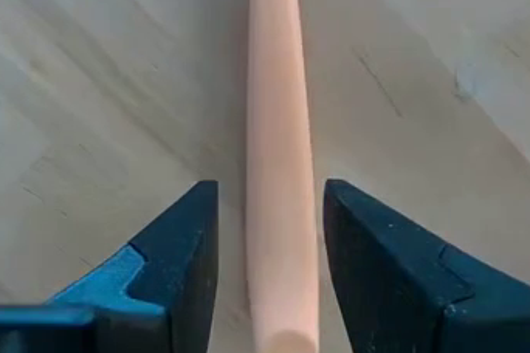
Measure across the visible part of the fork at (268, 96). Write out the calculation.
True size ≈ 1.5 cm
Edge pixels: (246, 97), (305, 95)
Size in the image = sqrt((305 - 246)^2 + (97 - 95)^2) = 59 px
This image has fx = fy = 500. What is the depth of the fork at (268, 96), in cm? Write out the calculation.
Distance = focal length * true size / size in the image = 500 * 1.5 / 59 = 12.7 cm
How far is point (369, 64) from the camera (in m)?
0.133
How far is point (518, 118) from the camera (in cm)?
13.6
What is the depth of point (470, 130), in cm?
13.7
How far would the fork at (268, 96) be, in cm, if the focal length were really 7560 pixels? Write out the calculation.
Distance = focal length * true size / size in the image = 7560 * 1.5 / 59 = 192.2 cm
